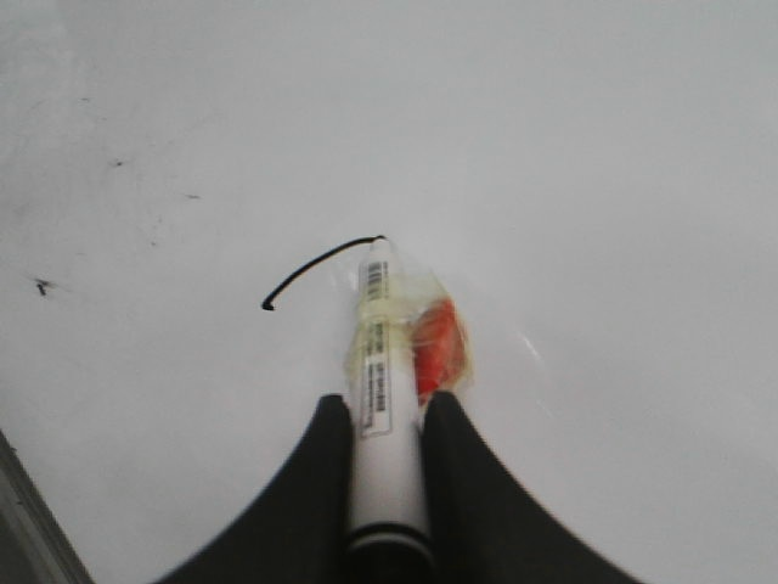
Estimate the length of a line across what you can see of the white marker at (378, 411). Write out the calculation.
True size ≈ 1.2 cm
Endpoints: (351, 411), (417, 411)
Size in the image = 417 - 351 = 66 px
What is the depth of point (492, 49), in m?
0.211
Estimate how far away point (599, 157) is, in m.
0.187
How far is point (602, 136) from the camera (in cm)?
18.8
